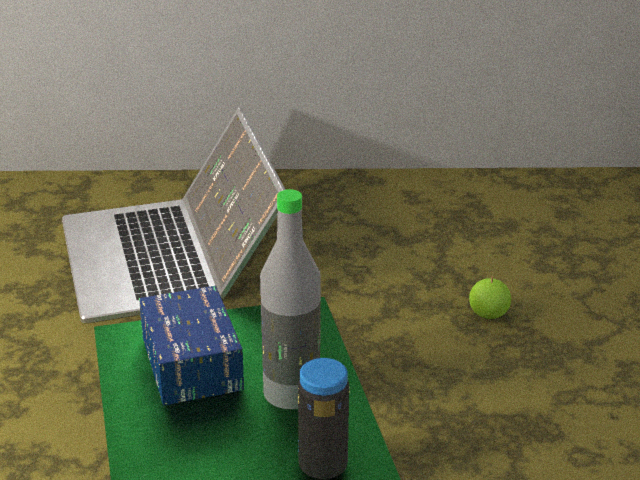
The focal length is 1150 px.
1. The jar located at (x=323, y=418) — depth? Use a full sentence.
The z-distance from the camera to the jar located at (x=323, y=418) is 1.34 m.
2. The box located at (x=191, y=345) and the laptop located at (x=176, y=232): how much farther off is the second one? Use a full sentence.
With the box located at (x=191, y=345) set to zero depth, the laptop located at (x=176, y=232) sits at 0.36 m.
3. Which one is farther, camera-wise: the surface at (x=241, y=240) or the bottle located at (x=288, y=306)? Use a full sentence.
As for the surface at (x=241, y=240) and the bottle located at (x=288, y=306), the farther away is the surface at (x=241, y=240).
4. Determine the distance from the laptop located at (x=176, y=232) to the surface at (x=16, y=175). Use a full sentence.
The distance of the laptop located at (x=176, y=232) from the surface at (x=16, y=175) is about 0.38 m.
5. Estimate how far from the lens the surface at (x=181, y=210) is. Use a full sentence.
The depth of the surface at (x=181, y=210) is 1.93 m.
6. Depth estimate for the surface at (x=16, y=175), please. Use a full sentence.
The camera is separated from the surface at (x=16, y=175) by 2.06 m.
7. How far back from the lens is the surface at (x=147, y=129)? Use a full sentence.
In this image, the depth of the surface at (x=147, y=129) is roughly 2.04 m.
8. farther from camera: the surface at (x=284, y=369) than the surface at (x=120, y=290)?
no
